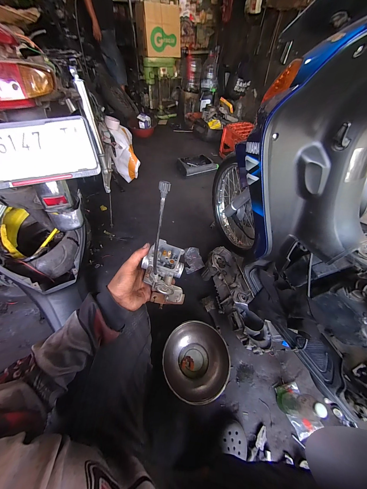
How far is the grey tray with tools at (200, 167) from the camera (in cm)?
152.0
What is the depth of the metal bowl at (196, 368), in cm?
70.6
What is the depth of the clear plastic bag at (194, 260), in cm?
99.6
